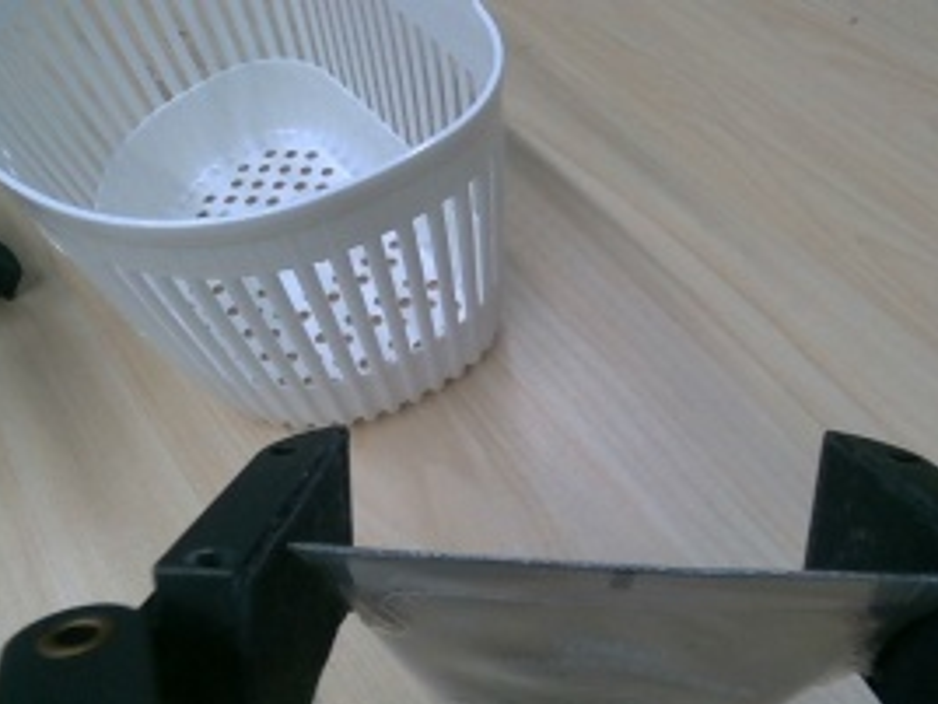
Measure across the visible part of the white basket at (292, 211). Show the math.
True span: about 10.6 cm
Edges: (26, 213), (498, 213)
Apparent span = 498 - 26 = 472 px
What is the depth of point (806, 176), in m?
0.28
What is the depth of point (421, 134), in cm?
24.2
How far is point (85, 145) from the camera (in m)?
0.25
